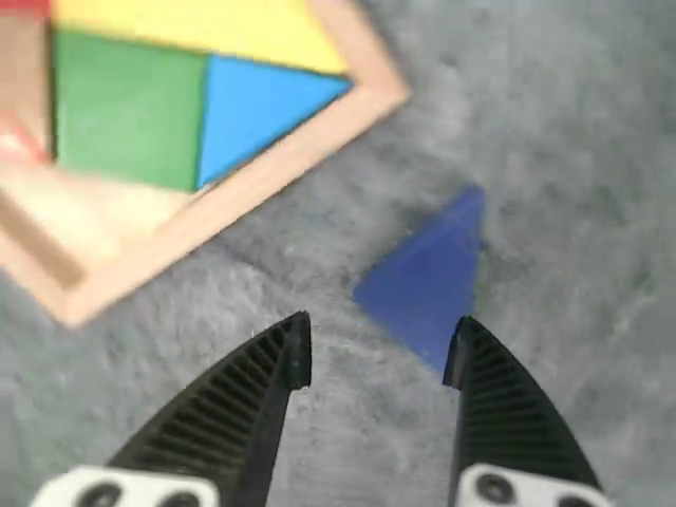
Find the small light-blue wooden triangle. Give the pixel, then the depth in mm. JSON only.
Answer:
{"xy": [259, 111], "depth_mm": 123}

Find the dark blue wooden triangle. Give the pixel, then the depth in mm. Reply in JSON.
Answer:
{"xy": [428, 279], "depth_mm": 143}

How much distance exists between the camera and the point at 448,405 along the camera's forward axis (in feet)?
0.56

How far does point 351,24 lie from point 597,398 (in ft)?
0.48

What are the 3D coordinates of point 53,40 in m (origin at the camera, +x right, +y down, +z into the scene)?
(-0.072, -0.052, 0.117)

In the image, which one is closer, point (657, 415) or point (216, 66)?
point (216, 66)

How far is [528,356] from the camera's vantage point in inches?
6.41

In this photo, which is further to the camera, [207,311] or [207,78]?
[207,311]

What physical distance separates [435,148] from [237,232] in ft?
0.21

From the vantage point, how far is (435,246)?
140 mm

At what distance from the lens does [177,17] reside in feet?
0.38

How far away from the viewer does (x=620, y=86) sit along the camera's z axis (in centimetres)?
13.1

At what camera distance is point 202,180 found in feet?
0.42

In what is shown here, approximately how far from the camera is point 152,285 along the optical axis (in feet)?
0.49

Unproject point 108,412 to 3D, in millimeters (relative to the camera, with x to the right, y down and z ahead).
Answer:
(-84, 55, 167)

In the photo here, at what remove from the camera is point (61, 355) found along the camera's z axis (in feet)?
0.52

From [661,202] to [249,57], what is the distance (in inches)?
4.93

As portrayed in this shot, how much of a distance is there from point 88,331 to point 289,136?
0.09 metres
